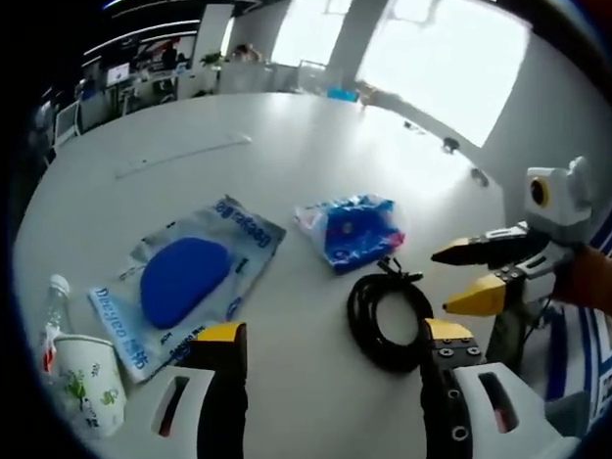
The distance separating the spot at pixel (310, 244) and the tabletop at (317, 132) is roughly 410 mm.
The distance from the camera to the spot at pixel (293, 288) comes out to 201 mm.
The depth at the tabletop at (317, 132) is 537 mm.
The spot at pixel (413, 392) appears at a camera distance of 134 mm.
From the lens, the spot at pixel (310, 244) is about 247 mm away.
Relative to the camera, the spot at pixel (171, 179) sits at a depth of 280 mm.
